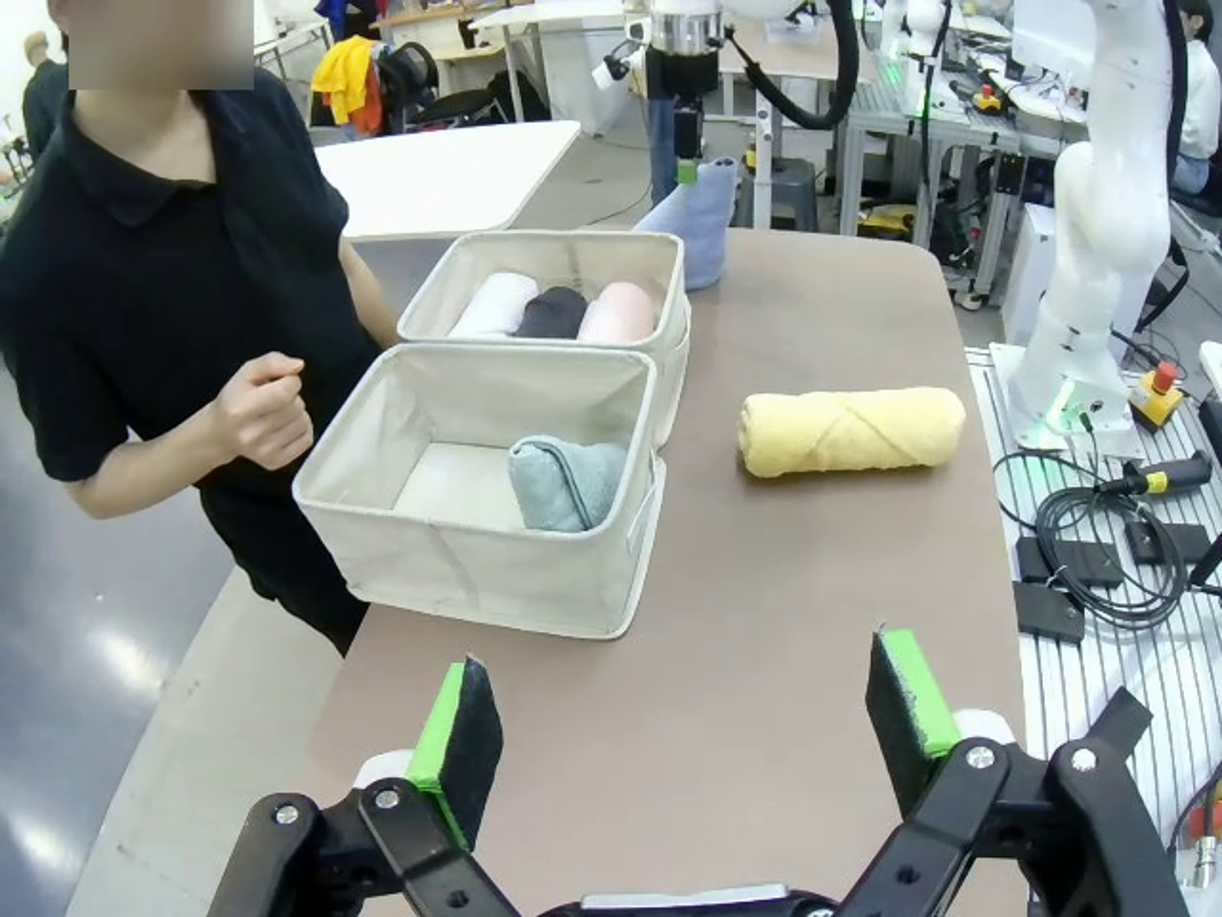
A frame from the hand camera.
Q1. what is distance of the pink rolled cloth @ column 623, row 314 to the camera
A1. Around 76.9 centimeters.

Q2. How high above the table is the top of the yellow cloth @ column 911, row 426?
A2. Around 7.6 centimeters.

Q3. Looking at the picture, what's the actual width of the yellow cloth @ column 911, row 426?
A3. Around 7.3 centimeters.

